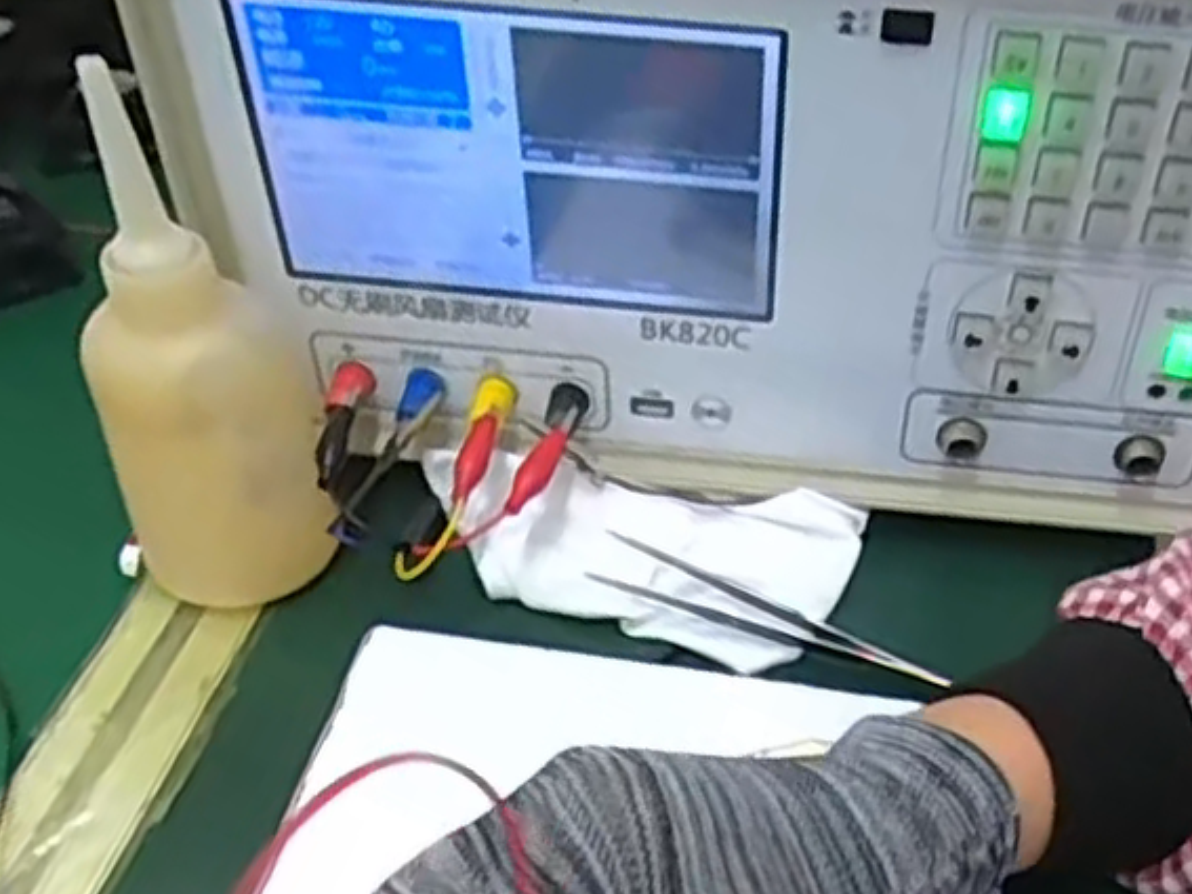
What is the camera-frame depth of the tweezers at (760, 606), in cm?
40.8
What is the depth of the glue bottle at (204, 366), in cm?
38.6
